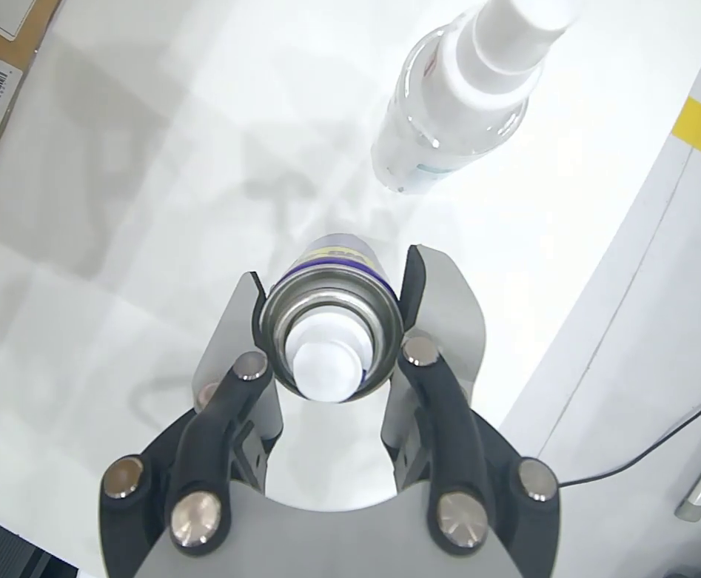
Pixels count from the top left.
Input: In this image, is the spot at pixel (522, 262) over 0.13 metres away from the camera?
Output: yes
Input: distance from camera to the spot at pixel (685, 64)?
Output: 0.186 metres
Input: How far does the spot at pixel (155, 279) lie from the point of view of this shot?
Output: 0.205 metres
Input: the depth at the spot at pixel (582, 238)?
Output: 0.208 metres
Input: distance from camera to the spot at pixel (152, 202)?
Output: 0.196 metres
